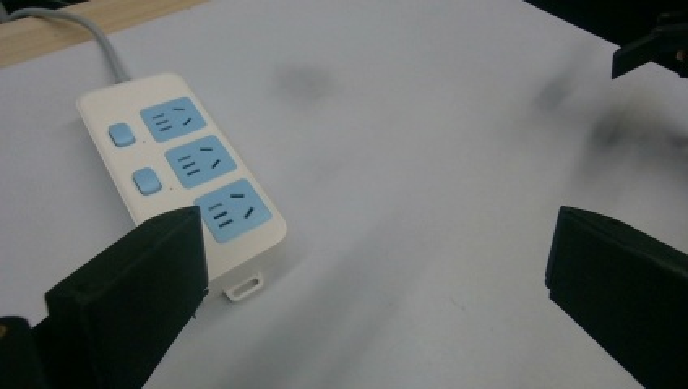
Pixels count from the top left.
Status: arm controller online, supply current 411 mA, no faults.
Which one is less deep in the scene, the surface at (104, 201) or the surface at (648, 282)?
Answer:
The surface at (648, 282)
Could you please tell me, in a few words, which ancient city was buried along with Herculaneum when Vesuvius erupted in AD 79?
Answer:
Pompeii
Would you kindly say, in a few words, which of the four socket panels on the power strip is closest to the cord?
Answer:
There are only three socket panels
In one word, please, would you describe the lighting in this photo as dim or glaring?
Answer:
Dim
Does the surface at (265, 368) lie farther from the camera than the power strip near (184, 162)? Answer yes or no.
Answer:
No
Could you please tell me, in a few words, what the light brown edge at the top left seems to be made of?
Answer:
Wood, it seems
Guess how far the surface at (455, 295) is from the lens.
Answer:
Roughly 23.1 cm
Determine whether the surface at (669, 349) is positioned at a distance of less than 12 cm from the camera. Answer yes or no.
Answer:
Yes
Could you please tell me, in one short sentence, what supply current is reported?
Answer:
The reported supply current is 411 mA.
